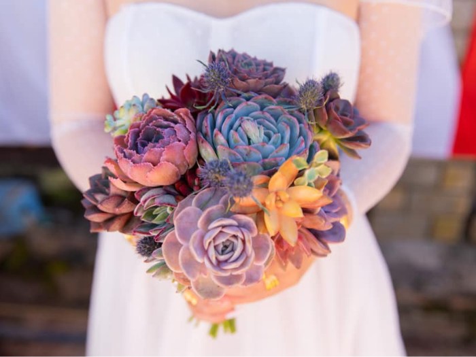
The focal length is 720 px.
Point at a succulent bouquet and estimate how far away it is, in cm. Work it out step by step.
Pixel: (227, 176)
Endpoints: (92, 231), (362, 119)
Size in the image = √((362 − 92)² + (231 − 119)²) = 292 px
Actual size ≈ 26.3 cm
Distance = focal length × actual size ÷ size in the image = 720 × 26.3 ÷ 292 = 64.8 cm
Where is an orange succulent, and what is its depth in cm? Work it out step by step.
Pixel: (281, 202)
Endpoints: (231, 208), (331, 200)
Size in the image = √((331 − 231)² + (208 − 200)²) = 100 px
Actual size ≈ 8.8 cm
Distance = focal length × actual size ÷ size in the image = 720 × 8.8 ÷ 100 = 63.4 cm
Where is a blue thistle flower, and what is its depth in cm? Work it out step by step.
Pixel: (215, 82)
Endpoints: (211, 109), (219, 60)
Size in the image = √((219 − 211)² + (109 − 60)²) = 50 px
Actual size ≈ 4.6 cm
Distance = focal length × actual size ÷ size in the image = 720 × 4.6 ÷ 50 = 66.2 cm
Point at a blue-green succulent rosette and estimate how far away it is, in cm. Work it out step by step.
Pixel: (252, 133)
Endpoints: (198, 130), (311, 136)
Size in the image = √((311 − 198)² + (136 − 130)²) = 113 px
Actual size ≈ 10.0 cm
Distance = focal length × actual size ÷ size in the image = 720 × 10.0 ÷ 113 = 63.7 cm
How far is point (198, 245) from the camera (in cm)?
60.9
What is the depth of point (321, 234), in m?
0.690
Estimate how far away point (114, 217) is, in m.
0.712
